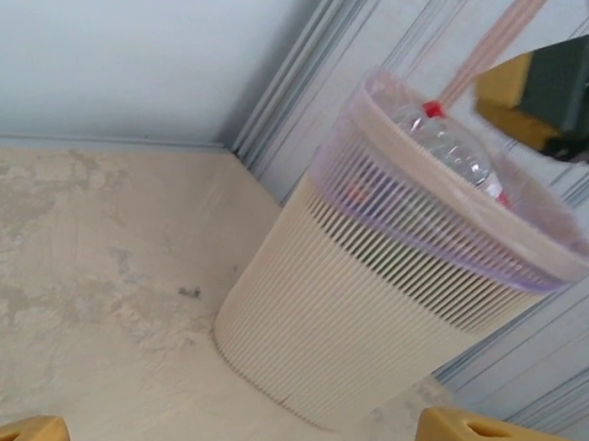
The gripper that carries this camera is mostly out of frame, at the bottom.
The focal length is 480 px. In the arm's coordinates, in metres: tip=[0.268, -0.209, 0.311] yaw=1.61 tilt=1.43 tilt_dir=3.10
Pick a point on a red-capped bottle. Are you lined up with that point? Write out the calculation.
Red-capped bottle: pixel (449, 138)
Going straight down, the gripper lands: below the image
Gap right in the image ≈ 0.171 m
Gap up in the image ≈ 0.303 m
Image right, in the arm's axes = (cos(yaw), sin(yaw)) = (cos(1.61), sin(1.61)) = (-0.039, 0.999)
Image up, in the arm's axes = (-sin(yaw), cos(yaw)) = (-0.999, -0.039)
Move = gap right × image right + gap up × image up = 0.171 × (-0.039, 0.999) + 0.303 × (-0.999, -0.039) = (-0.309, 0.159) m
Target = tip + move = (0.268, -0.209) + (-0.309, 0.159) = (-0.041, -0.050) m
Distance to move = √((-0.309)² + 0.159²) = 0.348 m
Lined up (within 0.02 m)? 0.348 ≥ 0.02, so no
